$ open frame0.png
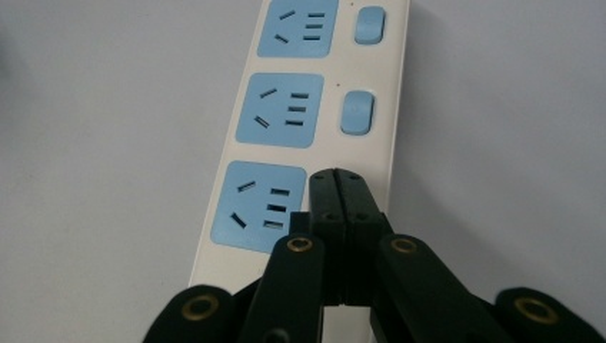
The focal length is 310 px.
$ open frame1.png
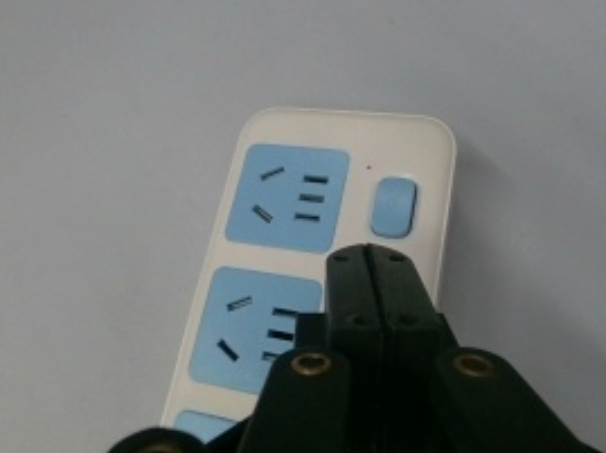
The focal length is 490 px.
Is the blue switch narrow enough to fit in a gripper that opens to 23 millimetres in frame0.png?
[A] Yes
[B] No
[A]
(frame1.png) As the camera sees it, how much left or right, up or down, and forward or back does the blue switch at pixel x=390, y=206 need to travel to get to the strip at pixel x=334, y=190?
left 16 millimetres, up 5 millimetres, forward 6 millimetres
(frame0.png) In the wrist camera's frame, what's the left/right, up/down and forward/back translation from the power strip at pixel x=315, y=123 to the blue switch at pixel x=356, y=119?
right 16 millimetres, up 1 millimetre, back 5 millimetres
